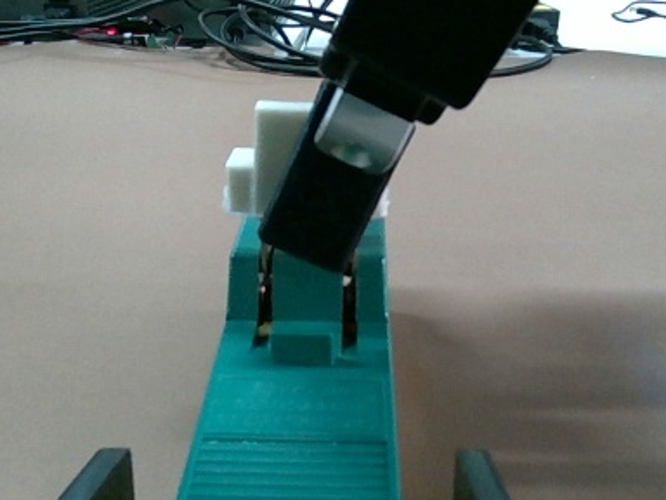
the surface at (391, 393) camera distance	15.5 cm
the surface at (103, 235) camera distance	28.8 cm
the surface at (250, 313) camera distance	17.7 cm
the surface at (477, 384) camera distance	20.1 cm
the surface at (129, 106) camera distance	45.1 cm
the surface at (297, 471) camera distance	13.4 cm
